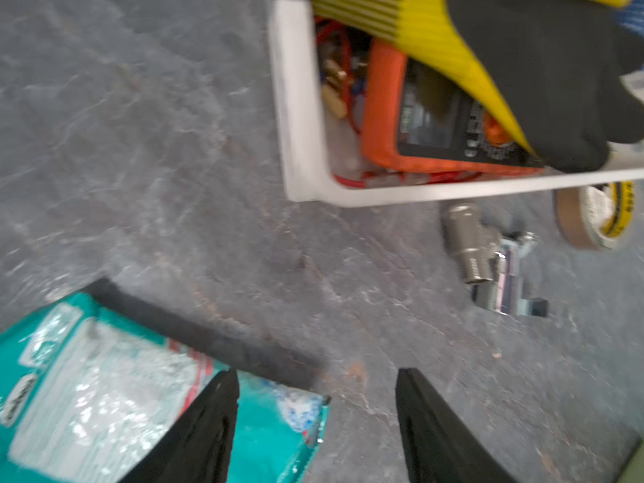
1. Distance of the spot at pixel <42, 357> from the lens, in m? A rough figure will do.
Approx. 0.11m
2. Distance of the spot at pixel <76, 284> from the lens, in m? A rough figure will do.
Approx. 0.13m
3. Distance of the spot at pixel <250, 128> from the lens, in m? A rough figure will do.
Approx. 0.16m
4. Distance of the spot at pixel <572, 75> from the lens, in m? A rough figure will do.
Approx. 0.14m
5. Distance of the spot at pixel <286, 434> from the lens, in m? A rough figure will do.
Approx. 0.15m
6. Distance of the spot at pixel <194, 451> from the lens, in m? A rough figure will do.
Approx. 0.06m
